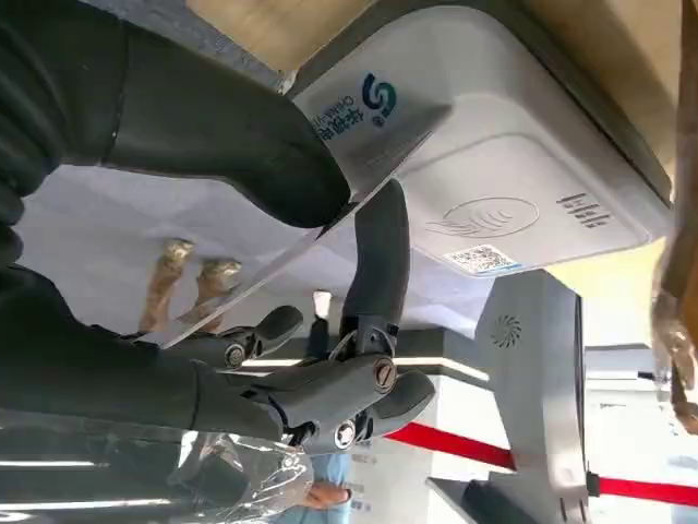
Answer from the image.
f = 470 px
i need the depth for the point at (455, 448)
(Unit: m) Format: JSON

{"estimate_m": 1.20}

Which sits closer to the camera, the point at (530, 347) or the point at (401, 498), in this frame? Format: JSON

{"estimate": "point at (530, 347)"}

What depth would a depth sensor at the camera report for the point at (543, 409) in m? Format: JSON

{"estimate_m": 1.15}

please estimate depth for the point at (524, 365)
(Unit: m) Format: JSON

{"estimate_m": 1.23}

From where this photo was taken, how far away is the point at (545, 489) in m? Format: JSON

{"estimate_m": 1.08}

